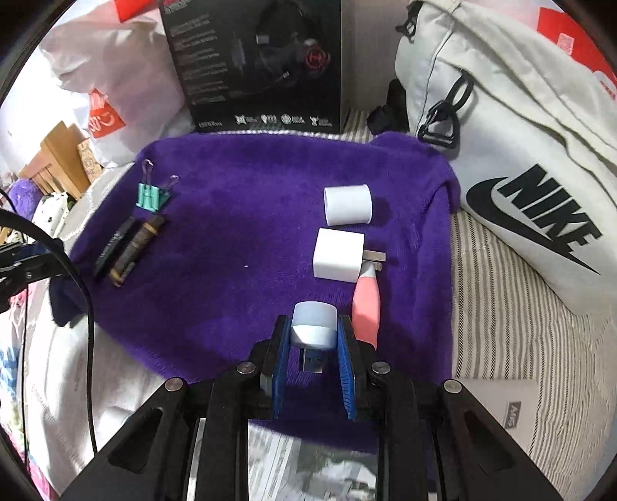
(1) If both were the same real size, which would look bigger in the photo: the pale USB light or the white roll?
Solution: the pale USB light
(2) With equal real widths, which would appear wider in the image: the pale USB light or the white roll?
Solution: the pale USB light
